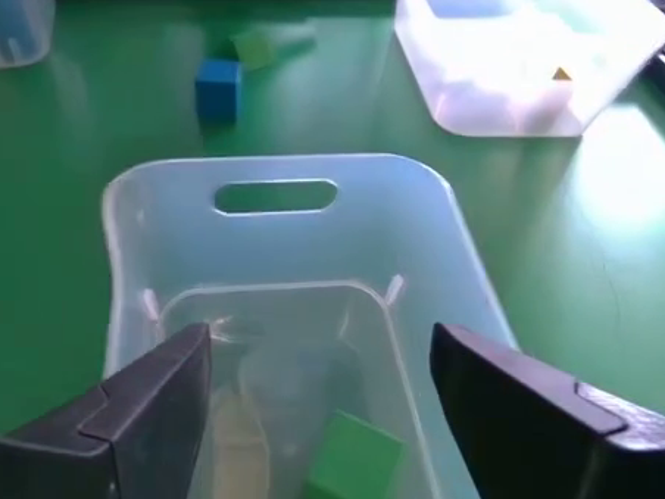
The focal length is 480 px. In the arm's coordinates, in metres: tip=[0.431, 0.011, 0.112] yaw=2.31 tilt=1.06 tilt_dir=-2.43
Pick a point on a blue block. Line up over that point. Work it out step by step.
Blue block: pixel (219, 72)
Going straight down, the gripper lands at: (297, 487)
Gap right in the picture: about -0.052 m
Gap up in the picture: about 0.256 m
Picture right, in the arm's axes = (cos(yaw), sin(yaw)) = (cos(2.31), sin(2.31)) = (-0.674, 0.739)
Picture up, in the arm's axes = (-sin(yaw), cos(yaw)) = (-0.739, -0.674)
Move = gap right * picture right + gap up * picture up = -0.052 * (-0.674, 0.739) + 0.256 * (-0.739, -0.674) = (-0.154, -0.211) m
Target = tip + move = (0.431, 0.011) + (-0.154, -0.211) = (0.277, -0.200) m
Length of the move = sqrt((-0.154)^2 + (-0.211)^2) = 0.261 m
Lined up to begin with (within 0.02 m)? 0.261 >= 0.02, so no
